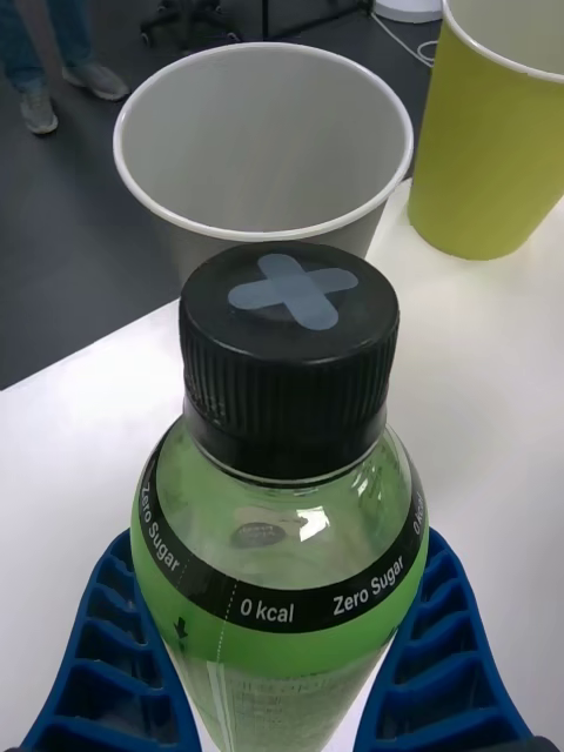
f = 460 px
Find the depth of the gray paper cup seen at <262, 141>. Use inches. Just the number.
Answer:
16.8
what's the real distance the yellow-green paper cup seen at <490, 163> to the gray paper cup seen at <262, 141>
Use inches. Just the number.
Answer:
8.5
